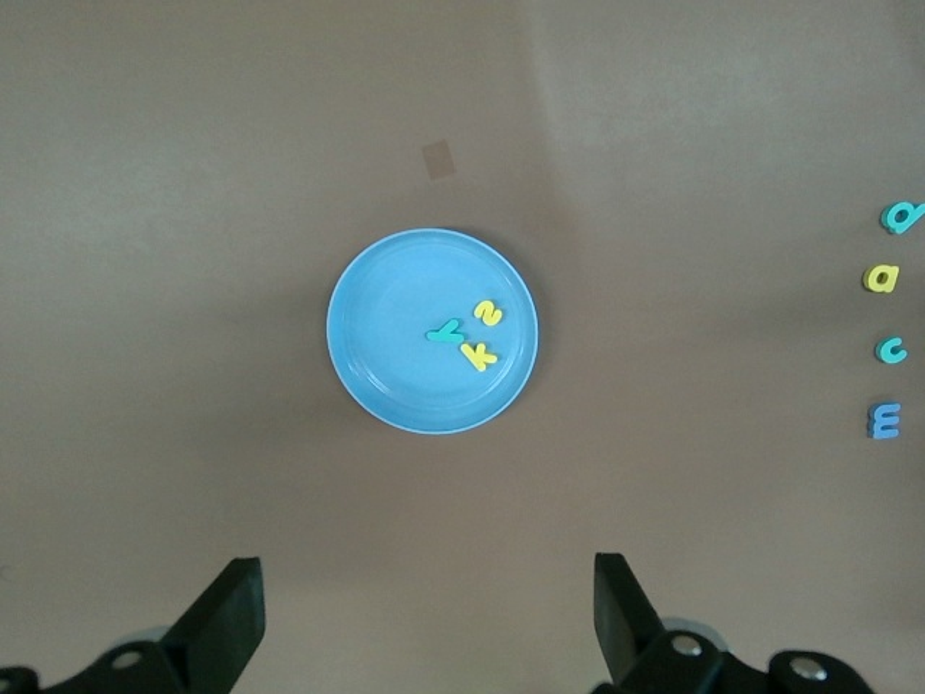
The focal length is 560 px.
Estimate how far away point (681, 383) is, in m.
0.551
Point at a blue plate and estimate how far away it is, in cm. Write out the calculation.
Location: (431, 367)
Edges: (327, 331), (536, 331)
Span in pixels = 536 - 327 = 209 px
True span ≈ 19.7 cm
Depth = focal length · true span / span in pixels = 560 · 19.7 / 209 = 52.8 cm
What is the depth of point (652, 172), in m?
0.498
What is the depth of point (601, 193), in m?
0.504
